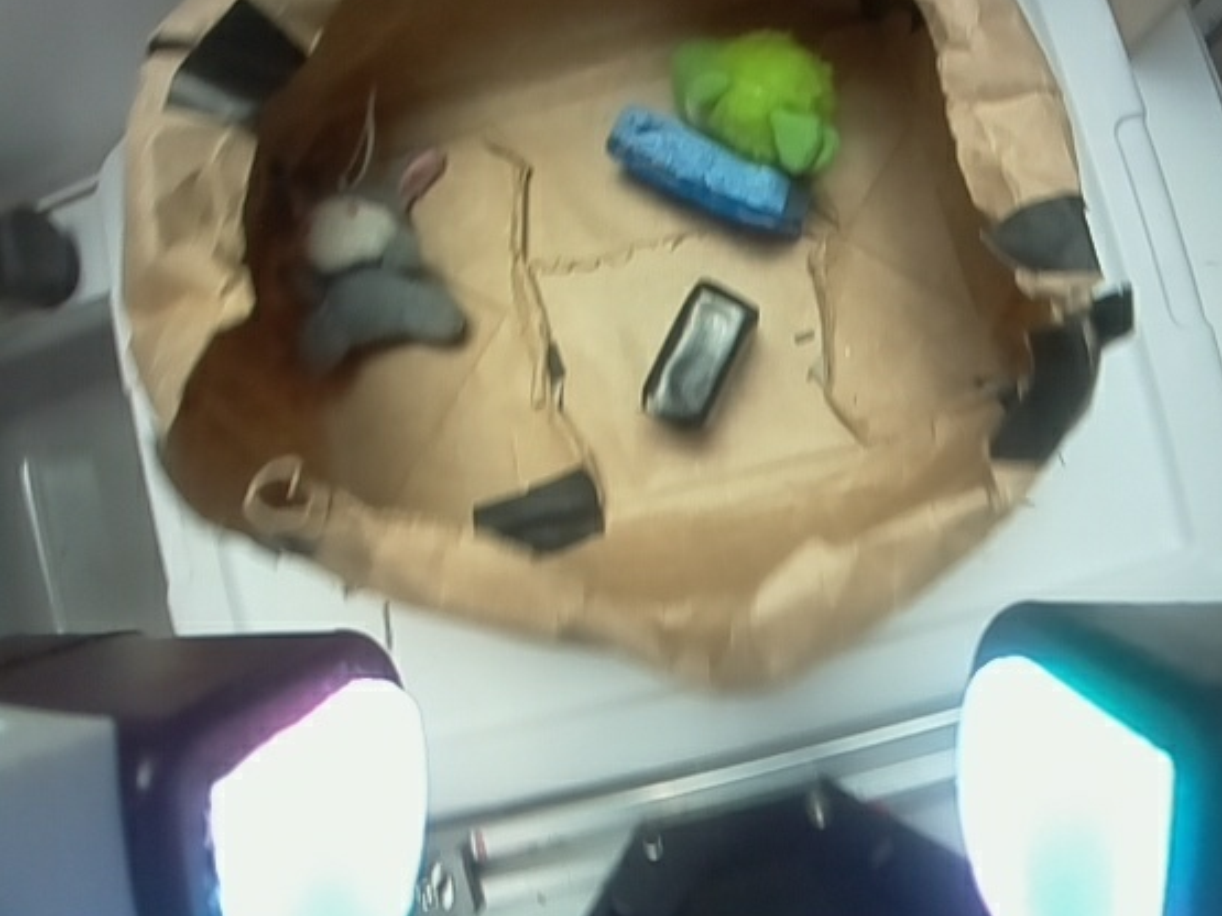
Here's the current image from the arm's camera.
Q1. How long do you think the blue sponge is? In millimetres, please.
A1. 75

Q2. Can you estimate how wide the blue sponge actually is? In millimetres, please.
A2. 21

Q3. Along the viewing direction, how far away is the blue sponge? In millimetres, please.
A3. 252

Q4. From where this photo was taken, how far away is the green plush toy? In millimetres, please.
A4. 227

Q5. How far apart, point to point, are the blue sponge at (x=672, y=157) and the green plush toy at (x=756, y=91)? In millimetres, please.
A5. 38

